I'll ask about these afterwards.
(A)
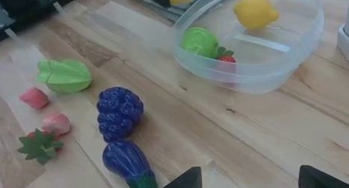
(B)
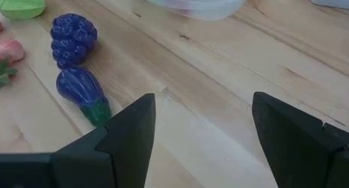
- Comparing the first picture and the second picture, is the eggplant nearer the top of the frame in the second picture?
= yes
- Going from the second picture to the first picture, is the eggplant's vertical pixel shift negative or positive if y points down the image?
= positive
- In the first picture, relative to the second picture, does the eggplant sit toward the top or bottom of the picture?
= bottom
